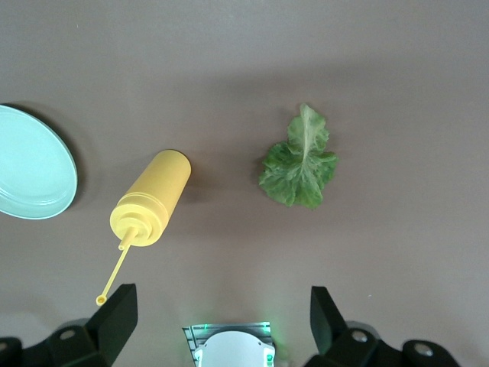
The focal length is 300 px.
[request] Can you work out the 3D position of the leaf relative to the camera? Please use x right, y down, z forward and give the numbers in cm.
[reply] (8.2, -2.6, 45.5)
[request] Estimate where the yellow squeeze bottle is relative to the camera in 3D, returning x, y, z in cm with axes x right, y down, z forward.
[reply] (-11.7, 3.6, 32.6)
